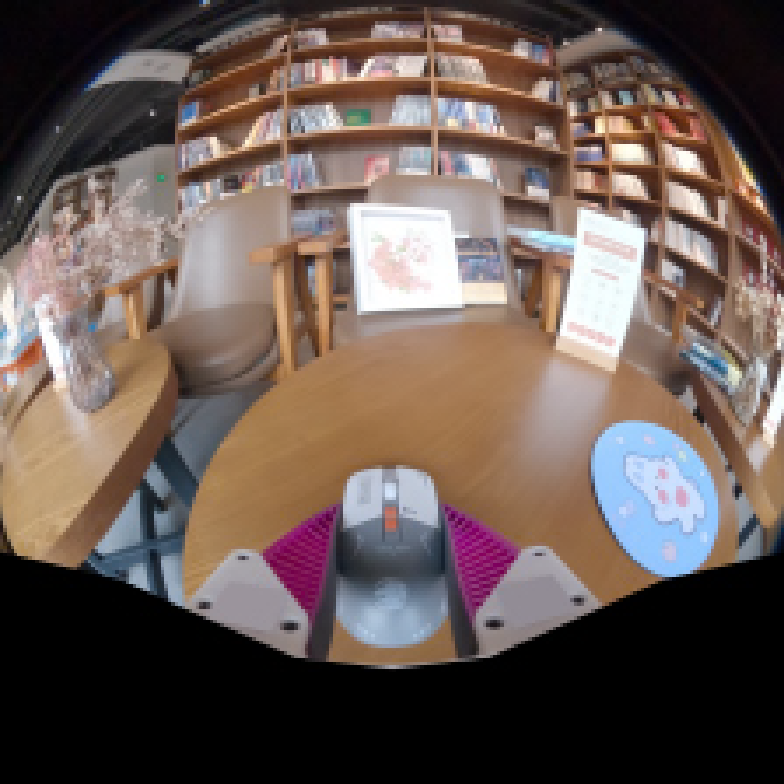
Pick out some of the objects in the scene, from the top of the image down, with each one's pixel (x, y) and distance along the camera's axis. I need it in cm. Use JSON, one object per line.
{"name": "book", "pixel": [376, 166], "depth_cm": 153.9}
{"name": "book", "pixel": [537, 180], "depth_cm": 142.3}
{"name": "beige leather chair", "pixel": [474, 204], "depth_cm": 82.4}
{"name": "white sign stand", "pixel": [607, 250], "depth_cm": 29.9}
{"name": "white framed picture", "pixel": [400, 257], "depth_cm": 73.4}
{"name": "book", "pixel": [481, 260], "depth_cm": 81.5}
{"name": "beige leather chair", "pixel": [232, 323], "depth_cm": 75.3}

